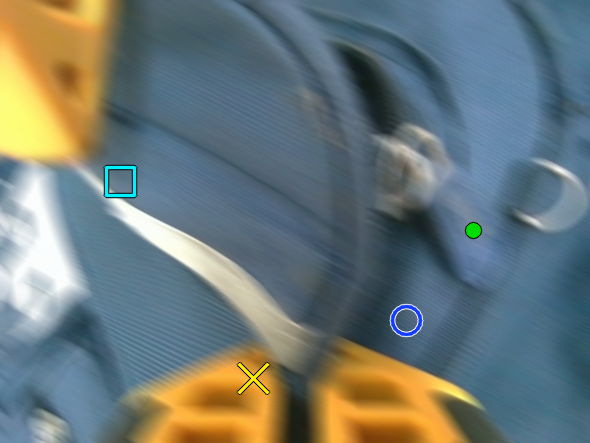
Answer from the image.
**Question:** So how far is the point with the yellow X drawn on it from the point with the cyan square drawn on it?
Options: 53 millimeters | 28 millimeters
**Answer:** 53 millimeters

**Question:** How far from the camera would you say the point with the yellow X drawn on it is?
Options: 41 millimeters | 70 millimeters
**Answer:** 70 millimeters

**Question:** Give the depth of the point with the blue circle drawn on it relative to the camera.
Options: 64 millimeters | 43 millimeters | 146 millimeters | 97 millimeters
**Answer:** 97 millimeters

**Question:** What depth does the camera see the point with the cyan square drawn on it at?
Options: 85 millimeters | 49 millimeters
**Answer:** 85 millimeters

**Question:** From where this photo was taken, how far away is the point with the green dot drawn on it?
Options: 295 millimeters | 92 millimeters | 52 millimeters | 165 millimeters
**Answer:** 92 millimeters

